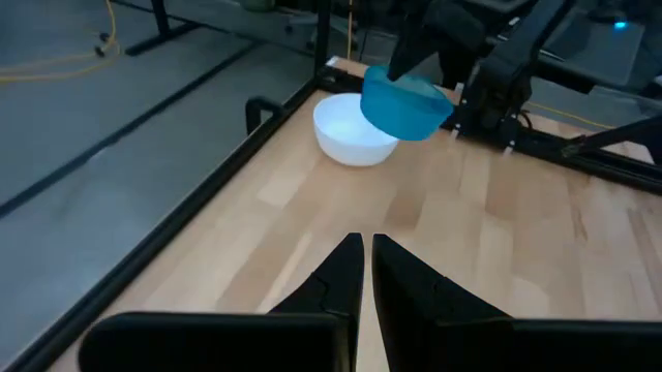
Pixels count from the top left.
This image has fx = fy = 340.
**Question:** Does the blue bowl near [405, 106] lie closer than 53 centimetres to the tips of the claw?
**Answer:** Yes

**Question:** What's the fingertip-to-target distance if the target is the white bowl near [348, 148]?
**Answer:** ~43.7 centimetres

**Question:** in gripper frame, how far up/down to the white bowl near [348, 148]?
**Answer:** Down: 6.6 centimetres

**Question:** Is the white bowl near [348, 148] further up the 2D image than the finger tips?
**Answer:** Yes

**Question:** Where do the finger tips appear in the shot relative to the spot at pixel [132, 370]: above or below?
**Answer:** Above

